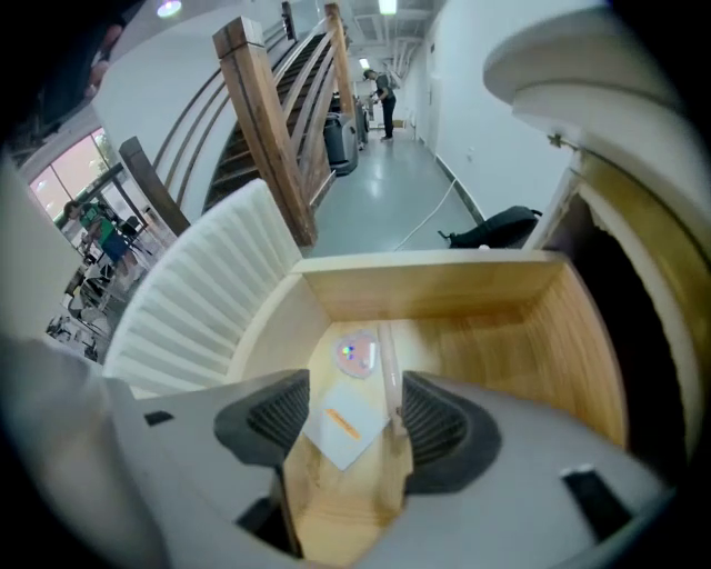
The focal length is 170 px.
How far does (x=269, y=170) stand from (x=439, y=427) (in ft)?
3.567

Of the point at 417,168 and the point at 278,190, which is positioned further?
the point at 417,168

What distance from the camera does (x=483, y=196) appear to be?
0.965m

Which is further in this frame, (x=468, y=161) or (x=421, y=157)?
(x=421, y=157)

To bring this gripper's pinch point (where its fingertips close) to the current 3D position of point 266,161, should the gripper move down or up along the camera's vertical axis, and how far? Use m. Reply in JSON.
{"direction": "up", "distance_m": 0.707}

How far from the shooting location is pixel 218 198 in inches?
55.74

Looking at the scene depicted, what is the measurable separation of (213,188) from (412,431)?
2.417m

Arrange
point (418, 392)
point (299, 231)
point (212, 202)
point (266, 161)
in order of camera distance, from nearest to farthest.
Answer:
point (418, 392)
point (266, 161)
point (299, 231)
point (212, 202)

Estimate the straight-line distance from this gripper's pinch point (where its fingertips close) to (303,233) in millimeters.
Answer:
1122

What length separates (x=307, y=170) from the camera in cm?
119.7

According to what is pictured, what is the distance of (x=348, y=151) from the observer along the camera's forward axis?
1.704 meters

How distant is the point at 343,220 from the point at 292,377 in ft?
4.450

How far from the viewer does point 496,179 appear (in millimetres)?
782

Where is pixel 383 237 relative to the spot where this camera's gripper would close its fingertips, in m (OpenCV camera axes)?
(0.204, -0.409, 1.041)

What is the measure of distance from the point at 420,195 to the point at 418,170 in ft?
2.387

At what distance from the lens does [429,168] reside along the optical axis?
6.117 feet

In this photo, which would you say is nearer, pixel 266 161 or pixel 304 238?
pixel 266 161

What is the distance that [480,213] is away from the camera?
3.414ft

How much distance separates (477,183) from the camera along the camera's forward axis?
1.034 meters

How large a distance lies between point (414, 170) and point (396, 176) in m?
0.340

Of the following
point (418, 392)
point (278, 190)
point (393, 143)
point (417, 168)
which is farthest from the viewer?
point (393, 143)

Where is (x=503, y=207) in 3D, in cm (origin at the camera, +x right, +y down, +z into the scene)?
(88.6, -48.3, 75.5)

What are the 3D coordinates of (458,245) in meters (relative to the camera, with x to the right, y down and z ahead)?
(0.571, -0.238, 0.838)

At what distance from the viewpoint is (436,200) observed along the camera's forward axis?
1373 millimetres

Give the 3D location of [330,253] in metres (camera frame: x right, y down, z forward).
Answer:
(-0.172, -0.228, 1.111)

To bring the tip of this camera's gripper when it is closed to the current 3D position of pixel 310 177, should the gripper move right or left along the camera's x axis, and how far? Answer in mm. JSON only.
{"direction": "left", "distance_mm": 386}

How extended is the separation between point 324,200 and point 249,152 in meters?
0.952
